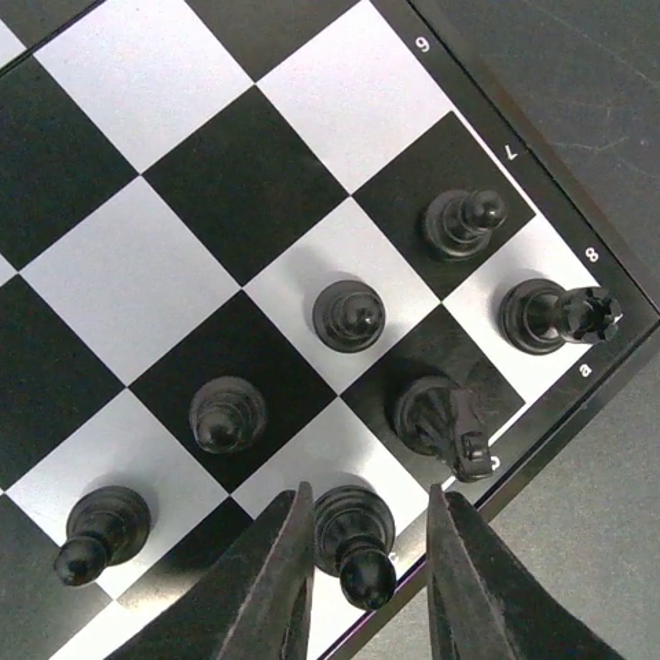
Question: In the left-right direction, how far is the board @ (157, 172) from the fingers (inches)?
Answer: left: 1.8 in

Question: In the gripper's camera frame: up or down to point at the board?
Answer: up

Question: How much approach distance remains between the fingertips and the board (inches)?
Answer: 1.7 in

